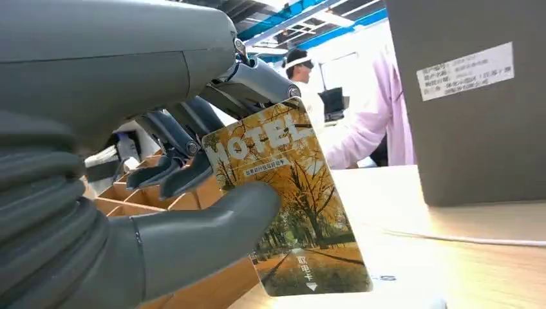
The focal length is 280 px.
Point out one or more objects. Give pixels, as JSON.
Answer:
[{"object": "card", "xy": [284, 205]}]

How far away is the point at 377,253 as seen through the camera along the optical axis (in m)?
0.258
